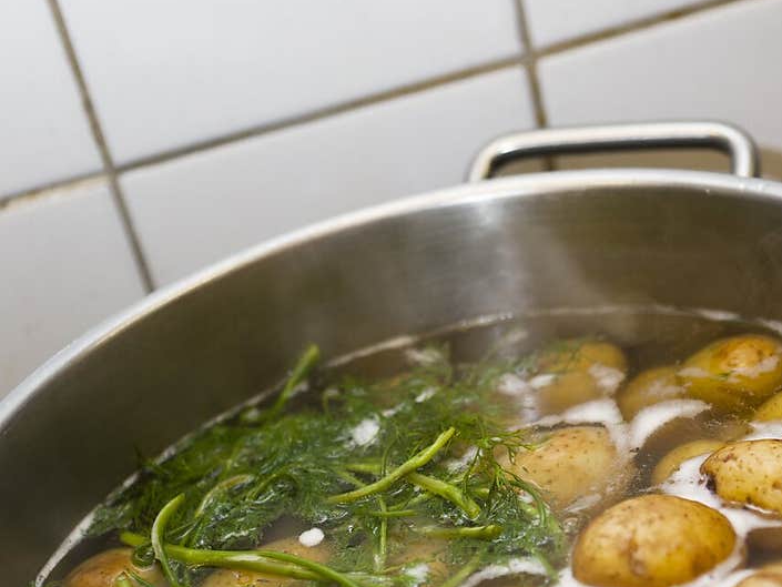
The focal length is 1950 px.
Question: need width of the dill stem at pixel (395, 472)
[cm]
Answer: 0.4 centimeters.

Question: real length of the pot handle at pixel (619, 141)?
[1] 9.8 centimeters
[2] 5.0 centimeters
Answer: [1] 9.8 centimeters

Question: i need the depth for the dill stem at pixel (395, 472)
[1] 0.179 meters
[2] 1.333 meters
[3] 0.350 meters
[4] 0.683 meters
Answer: [4] 0.683 meters

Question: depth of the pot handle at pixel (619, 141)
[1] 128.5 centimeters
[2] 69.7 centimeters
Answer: [2] 69.7 centimeters

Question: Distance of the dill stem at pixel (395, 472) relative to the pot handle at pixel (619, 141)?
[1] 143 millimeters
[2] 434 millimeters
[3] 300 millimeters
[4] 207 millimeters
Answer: [1] 143 millimeters

